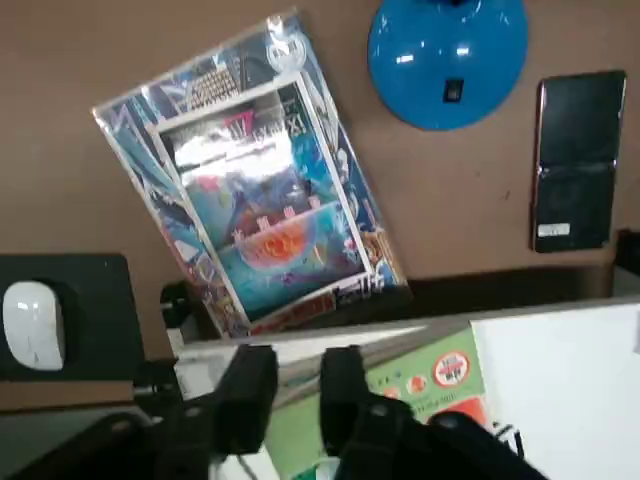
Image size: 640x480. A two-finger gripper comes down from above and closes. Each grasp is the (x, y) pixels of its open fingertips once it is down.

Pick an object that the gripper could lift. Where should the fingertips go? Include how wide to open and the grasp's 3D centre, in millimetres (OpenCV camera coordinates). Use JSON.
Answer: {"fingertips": [[427, 92], [467, 92]], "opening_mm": 36, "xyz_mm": [111, -135, 343]}

